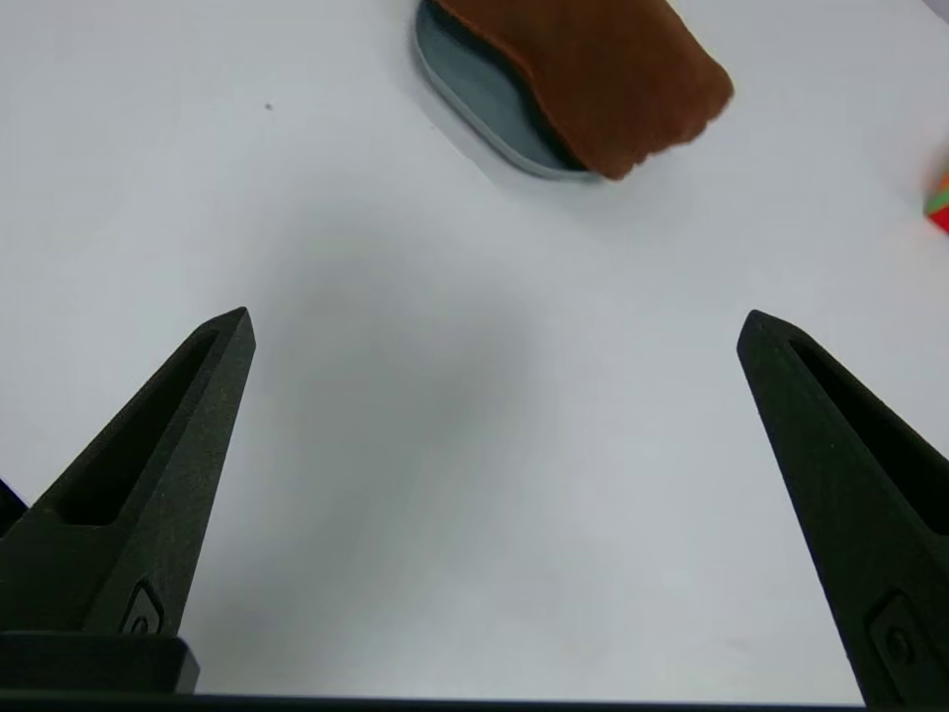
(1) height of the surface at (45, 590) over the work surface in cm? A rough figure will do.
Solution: 21 cm.
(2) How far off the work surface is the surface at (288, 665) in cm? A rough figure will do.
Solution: 0 cm.
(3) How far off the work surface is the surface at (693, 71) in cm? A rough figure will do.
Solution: 8 cm.
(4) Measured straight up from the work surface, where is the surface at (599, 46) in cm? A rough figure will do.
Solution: 7 cm.
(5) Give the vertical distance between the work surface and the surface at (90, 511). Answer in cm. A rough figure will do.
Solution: 20 cm.
